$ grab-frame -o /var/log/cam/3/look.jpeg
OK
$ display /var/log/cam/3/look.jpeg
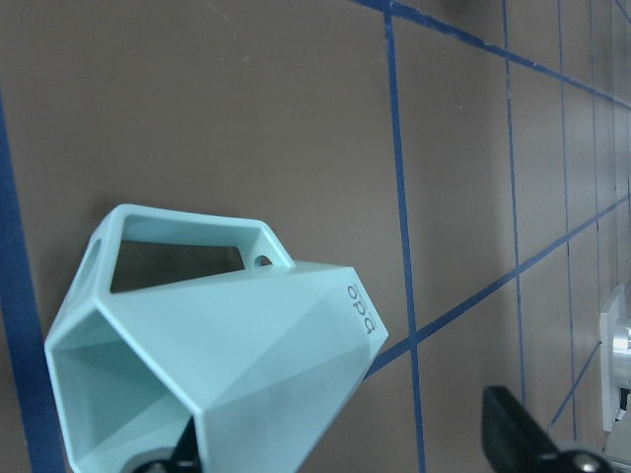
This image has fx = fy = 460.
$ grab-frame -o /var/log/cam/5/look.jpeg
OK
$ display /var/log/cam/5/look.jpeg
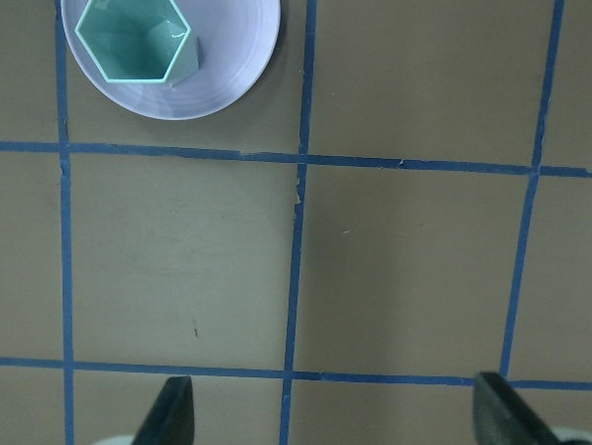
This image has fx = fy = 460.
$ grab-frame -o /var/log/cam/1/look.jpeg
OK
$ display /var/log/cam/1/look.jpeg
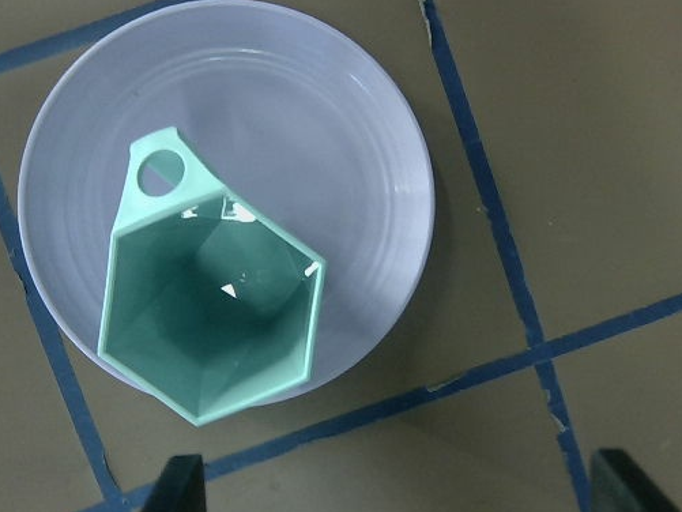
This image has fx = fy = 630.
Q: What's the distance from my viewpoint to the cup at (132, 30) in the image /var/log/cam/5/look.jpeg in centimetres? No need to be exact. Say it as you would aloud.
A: Forty-two centimetres.
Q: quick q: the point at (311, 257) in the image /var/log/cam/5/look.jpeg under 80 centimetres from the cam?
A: Yep.
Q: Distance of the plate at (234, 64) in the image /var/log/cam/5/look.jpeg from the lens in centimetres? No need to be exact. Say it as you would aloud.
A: Forty-five centimetres.
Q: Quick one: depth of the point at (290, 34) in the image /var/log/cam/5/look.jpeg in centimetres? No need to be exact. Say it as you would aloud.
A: Forty-five centimetres.
